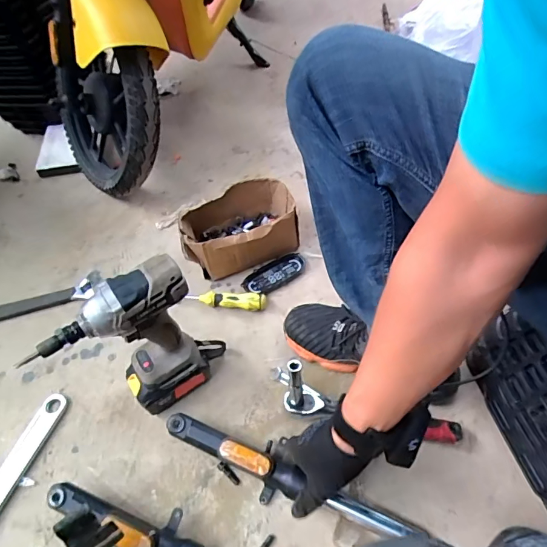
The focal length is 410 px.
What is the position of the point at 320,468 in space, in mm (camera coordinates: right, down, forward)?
(50, 208, 440)

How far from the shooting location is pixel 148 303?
18.92 inches

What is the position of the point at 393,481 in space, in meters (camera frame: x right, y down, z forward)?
(0.160, 0.278, 0.549)

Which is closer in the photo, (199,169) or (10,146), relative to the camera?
(199,169)

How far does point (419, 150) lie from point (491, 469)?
0.445m

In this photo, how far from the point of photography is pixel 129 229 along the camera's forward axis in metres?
0.876

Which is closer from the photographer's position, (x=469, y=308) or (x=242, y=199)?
(x=469, y=308)

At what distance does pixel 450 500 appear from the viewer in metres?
0.535

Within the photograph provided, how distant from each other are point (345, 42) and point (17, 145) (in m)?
1.104

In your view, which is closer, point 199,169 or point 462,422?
point 462,422

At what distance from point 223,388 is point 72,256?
1.471 feet

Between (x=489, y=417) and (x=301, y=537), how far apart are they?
310 mm

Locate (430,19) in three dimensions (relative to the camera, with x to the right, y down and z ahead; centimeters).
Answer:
(42.8, -69.2, 112.1)

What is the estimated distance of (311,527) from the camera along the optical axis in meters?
0.529

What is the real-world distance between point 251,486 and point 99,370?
316mm

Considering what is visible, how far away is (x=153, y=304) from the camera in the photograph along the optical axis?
0.484 meters

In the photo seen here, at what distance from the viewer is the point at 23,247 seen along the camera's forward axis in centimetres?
86.6

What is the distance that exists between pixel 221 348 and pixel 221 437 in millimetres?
162

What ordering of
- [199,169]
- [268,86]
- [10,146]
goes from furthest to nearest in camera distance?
[268,86]
[10,146]
[199,169]

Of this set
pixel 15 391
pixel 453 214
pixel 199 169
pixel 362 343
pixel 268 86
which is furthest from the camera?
pixel 268 86

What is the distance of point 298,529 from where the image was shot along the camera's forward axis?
1.731 feet

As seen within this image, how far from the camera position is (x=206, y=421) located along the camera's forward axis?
2.019ft

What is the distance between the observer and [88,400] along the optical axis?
651 millimetres
